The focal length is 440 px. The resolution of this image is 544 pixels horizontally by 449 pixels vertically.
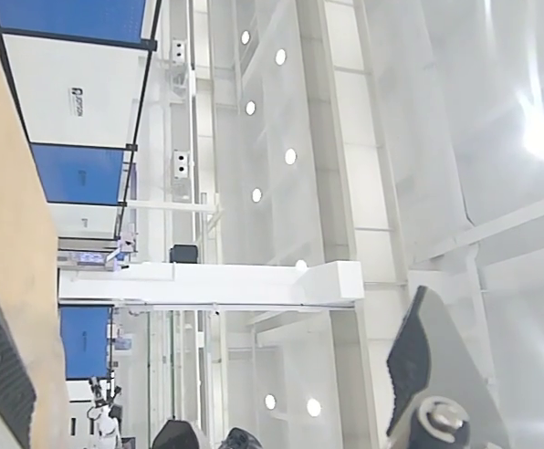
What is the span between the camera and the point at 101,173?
165.86 inches

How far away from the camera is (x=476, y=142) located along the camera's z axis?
4.15 meters

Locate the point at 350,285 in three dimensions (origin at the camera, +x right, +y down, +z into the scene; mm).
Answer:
(812, 634, 4701)

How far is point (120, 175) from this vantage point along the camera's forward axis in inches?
168.49

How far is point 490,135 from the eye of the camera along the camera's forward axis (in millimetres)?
4037

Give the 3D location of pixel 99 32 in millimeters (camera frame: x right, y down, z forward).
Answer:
(-1080, -1230, 2724)

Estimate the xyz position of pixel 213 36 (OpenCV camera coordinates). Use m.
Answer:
(-0.954, -3.061, 7.300)

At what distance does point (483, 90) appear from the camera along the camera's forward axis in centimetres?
411.3

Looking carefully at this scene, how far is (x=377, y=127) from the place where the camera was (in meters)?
5.21

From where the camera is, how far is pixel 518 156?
379.5 cm

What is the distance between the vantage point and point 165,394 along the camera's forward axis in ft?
21.25

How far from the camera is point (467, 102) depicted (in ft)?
13.92
